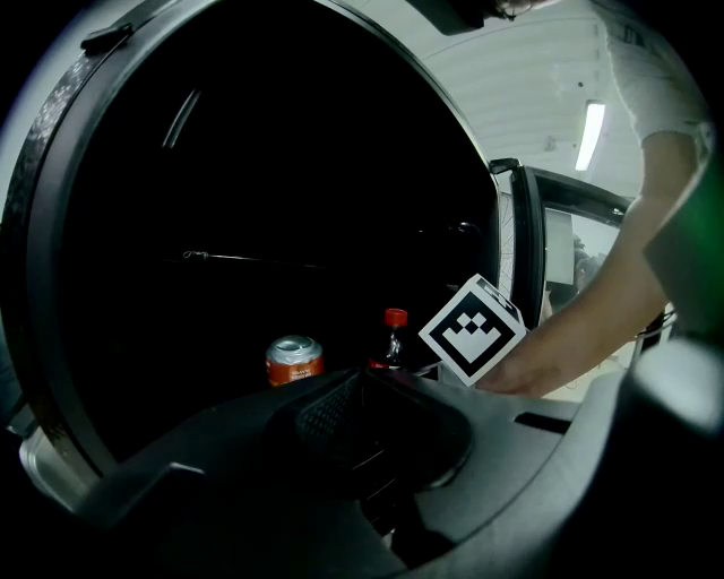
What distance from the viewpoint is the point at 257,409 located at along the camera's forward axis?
59mm

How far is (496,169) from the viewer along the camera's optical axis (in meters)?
0.173

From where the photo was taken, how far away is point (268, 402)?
62 millimetres

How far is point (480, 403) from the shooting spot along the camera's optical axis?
0.057 metres

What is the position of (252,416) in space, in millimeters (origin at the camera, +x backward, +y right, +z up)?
(-55, -47, -55)

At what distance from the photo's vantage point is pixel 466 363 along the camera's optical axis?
0.126 meters

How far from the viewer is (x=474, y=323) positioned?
0.129 meters

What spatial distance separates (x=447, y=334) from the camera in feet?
0.454

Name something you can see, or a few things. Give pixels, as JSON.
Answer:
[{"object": "thin wire shelf", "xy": [248, 260]}, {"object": "orange can", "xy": [294, 361]}, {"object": "dark fridge", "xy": [283, 204]}]

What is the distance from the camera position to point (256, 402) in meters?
0.062
